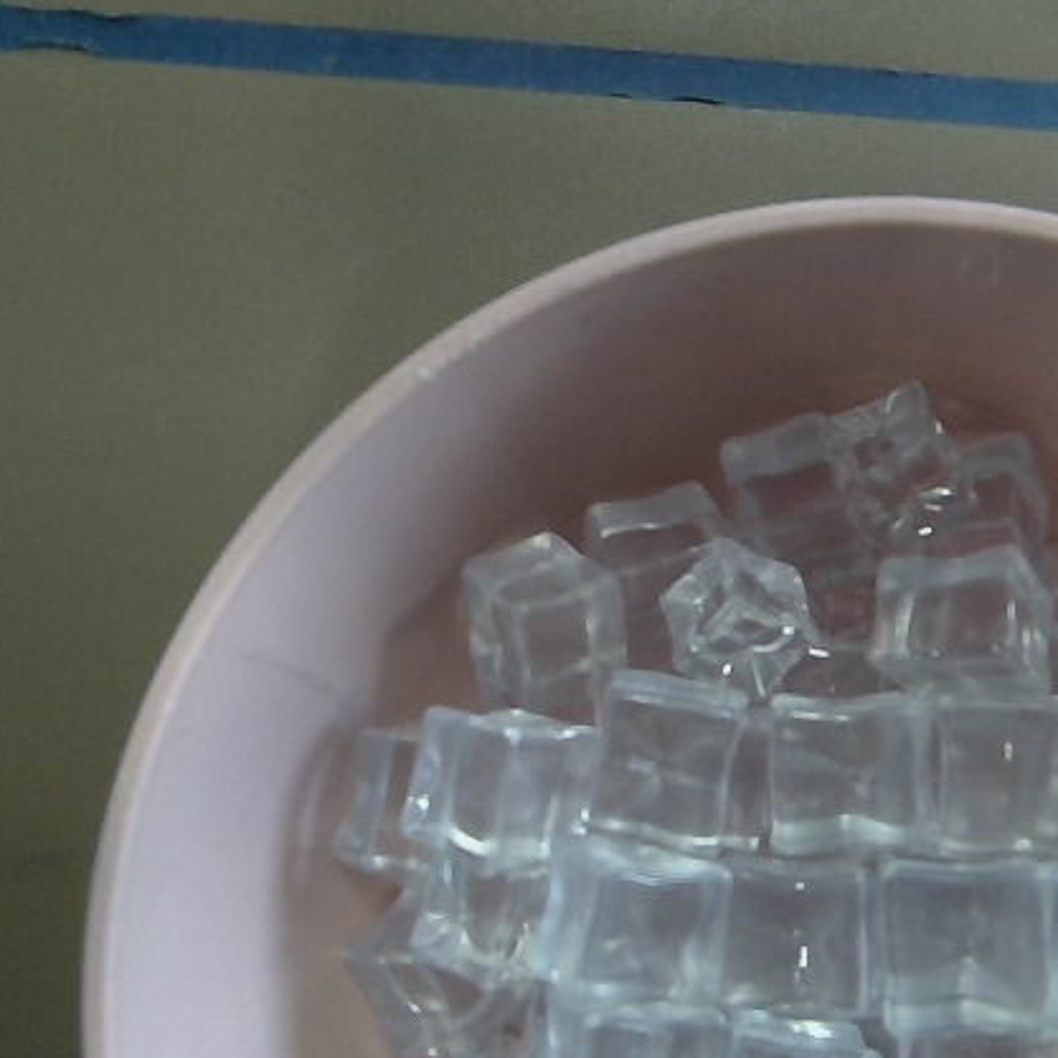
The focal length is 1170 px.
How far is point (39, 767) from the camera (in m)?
0.24
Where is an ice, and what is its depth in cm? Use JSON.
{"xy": [546, 605], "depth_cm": 19.7}
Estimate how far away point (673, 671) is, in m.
0.20
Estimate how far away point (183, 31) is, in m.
0.24
